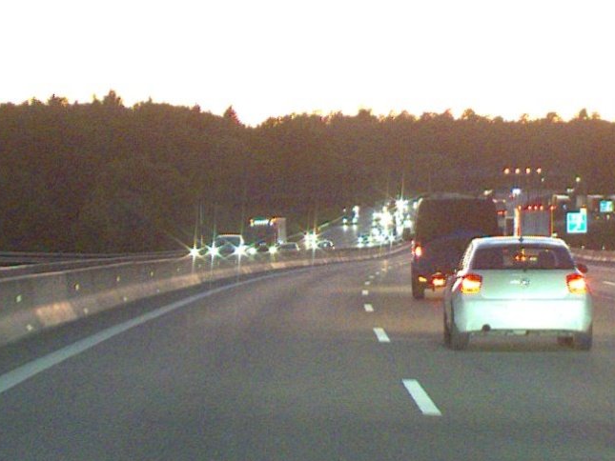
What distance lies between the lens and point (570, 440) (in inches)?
928

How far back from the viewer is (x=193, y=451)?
22.0 meters

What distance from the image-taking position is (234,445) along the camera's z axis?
22.9 metres

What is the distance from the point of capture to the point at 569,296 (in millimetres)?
38983

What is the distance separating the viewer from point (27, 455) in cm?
2173
